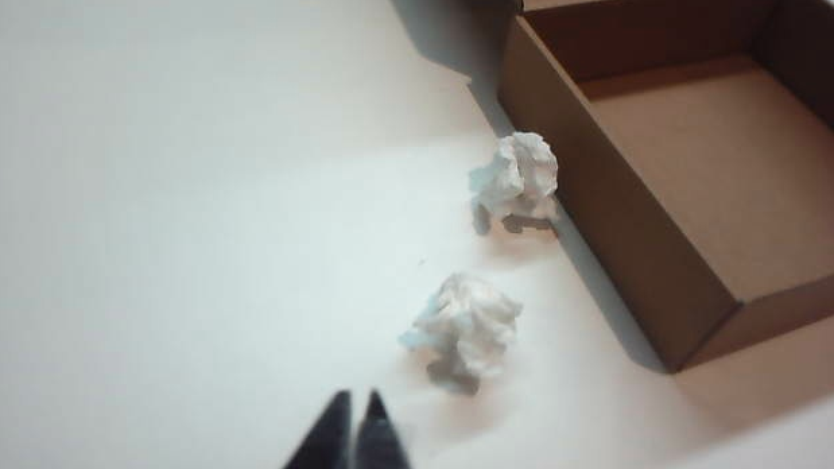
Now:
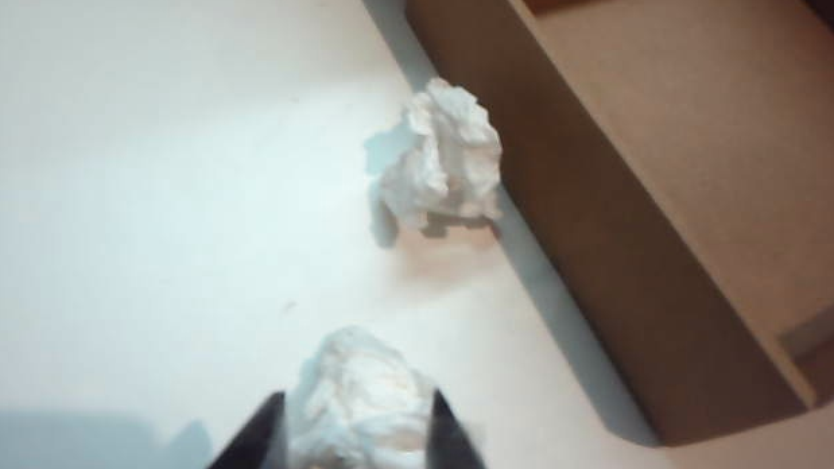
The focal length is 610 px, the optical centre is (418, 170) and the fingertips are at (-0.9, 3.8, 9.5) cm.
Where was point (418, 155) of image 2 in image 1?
[505, 172]
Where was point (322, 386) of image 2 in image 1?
[446, 292]
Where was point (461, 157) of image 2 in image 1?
[533, 171]
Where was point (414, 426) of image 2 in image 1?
[504, 308]
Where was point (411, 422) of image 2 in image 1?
[499, 306]
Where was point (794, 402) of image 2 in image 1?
[732, 302]
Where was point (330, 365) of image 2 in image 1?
[450, 284]
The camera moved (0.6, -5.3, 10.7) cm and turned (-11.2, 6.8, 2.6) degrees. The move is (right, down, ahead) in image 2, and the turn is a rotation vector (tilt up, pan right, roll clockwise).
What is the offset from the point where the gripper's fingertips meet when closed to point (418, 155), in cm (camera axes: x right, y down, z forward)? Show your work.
Same point in image 1: (505, 172)
Lens distortion: small
Corrected for the turn = (505, 172) rotated by (11.2, -6.8, -2.6) degrees = (430, 49)
Disparity in y = 49 - 155 = -106 px
Pixels from centre = 49 - 170 = -121 px
Depth = (focal length × move down - pixels from centre × move ahead) / disparity = (610 × (-5.3) - (-121) × 10.7) / (-106) = (-3233 - (-1294.7)) / (-106) = -1938.3 / (-106) = 18.3 cm
Right of the camera = (x - centre x) × depth / focal length = (418 - 418) × 18.3 / 610 = 0.0 cm
Down from the camera = (y - centre y) × depth / focal length = (155 - 170) × 18.3 / 610 = -0.5 cm
From the fingertips = (right, down, depth) - fingertips = (0.0, -0.5, 18.3) - (-0.9, 3.8, 9.5) = (0.9, -4.3, 8.8) cm
Is that point where the fingertips would close? no
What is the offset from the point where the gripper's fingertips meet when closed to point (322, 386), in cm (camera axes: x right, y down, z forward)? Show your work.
Same point in image 1: (446, 292)
Lens distortion: small
Corrected for the turn = (446, 292) rotated by (11.2, -6.8, -2.6) degrees = (376, 171)
Disparity in y = 171 - 386 = -215 px
Pixels from centre = 171 - 170 = 1 px
Depth = (focal length × move down - pixels from centre × move ahead) / disparity = (610 × (-5.3) - 1 × 10.7) / (-215) = (-3233 - 10.7) / (-215) = -3243.7 / (-215) = 15.1 cm
Right of the camera = (x - centre x) × depth / focal length = (322 - 418) × 15.1 / 610 = -2.4 cm
Down from the camera = (y - centre y) × depth / focal length = (386 - 170) × 15.1 / 610 = 5.3 cm
From the fingertips = (right, down, depth) - fingertips = (-2.4, 5.3, 15.1) - (-0.9, 3.8, 9.5) = (-1.5, 1.5, 5.6) cm
Is that point where the fingertips would close? no
